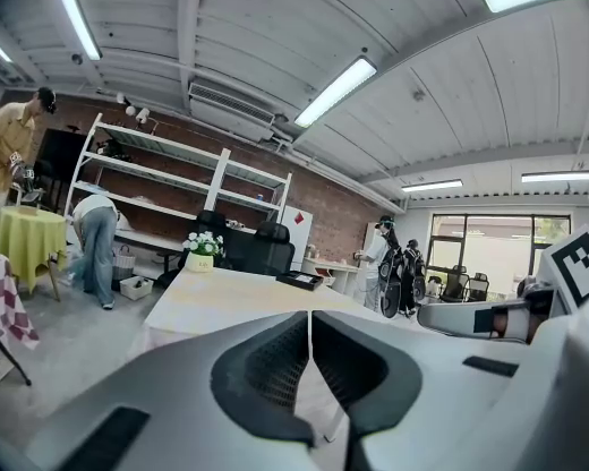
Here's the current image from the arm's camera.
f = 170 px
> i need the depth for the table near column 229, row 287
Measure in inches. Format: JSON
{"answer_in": 26}
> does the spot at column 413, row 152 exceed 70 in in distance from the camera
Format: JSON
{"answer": true}
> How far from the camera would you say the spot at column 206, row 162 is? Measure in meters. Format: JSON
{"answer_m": 2.30}
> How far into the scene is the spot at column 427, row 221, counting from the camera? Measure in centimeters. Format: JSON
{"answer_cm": 386}
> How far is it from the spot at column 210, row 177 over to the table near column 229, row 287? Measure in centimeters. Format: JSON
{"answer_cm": 247}
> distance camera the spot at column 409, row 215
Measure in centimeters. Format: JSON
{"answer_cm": 431}
